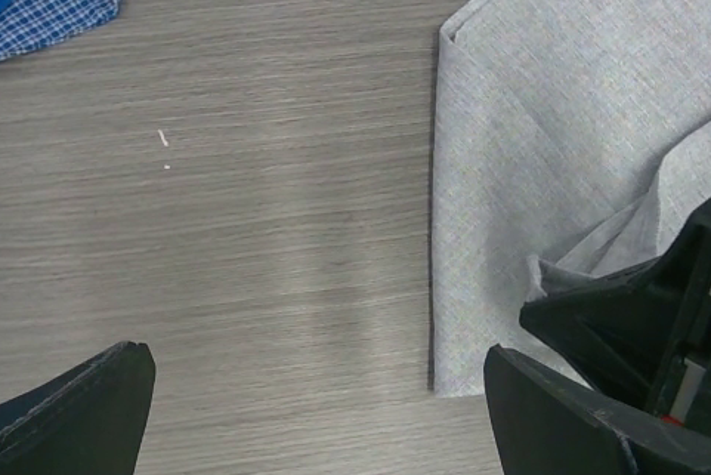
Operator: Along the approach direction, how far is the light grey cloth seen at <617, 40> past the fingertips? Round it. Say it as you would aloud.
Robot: twenty-seven centimetres
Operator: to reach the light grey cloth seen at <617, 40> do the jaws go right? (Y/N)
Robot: Y
